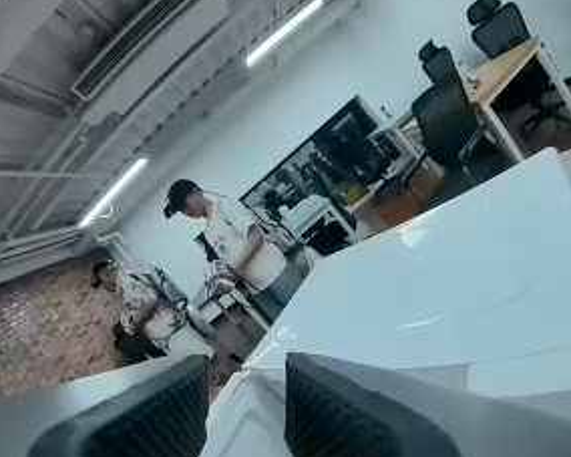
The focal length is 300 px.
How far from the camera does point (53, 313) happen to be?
9.952ft

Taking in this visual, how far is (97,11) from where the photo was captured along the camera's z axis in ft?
5.250

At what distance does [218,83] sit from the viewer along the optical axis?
12.500 ft

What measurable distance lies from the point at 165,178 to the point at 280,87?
2.149m

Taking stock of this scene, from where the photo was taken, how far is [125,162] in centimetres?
382.9

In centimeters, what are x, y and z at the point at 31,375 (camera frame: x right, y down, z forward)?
(-249.5, 155.1, 228.3)

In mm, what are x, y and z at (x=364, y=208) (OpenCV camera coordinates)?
(1060, -261, 4019)

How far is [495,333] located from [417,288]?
4.70 inches

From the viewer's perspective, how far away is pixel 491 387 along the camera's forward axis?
0.171m

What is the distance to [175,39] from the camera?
213.3cm

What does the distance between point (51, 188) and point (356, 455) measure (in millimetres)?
3667

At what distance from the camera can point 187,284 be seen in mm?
4597

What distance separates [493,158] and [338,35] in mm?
3372

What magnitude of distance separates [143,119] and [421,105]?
3049 millimetres

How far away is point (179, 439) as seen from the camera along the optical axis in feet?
0.287

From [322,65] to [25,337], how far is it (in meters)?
5.111

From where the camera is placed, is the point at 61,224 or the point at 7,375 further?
the point at 61,224

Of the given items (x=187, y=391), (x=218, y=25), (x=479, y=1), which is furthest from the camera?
(x=218, y=25)

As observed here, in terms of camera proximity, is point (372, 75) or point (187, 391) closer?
point (187, 391)

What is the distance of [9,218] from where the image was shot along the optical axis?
7.802ft

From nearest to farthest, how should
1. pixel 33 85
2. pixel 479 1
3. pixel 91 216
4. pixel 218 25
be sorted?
1. pixel 33 85
2. pixel 479 1
3. pixel 218 25
4. pixel 91 216

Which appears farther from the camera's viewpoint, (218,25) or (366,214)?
(366,214)

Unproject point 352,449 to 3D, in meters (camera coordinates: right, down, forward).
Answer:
(0.019, 0.059, 0.072)
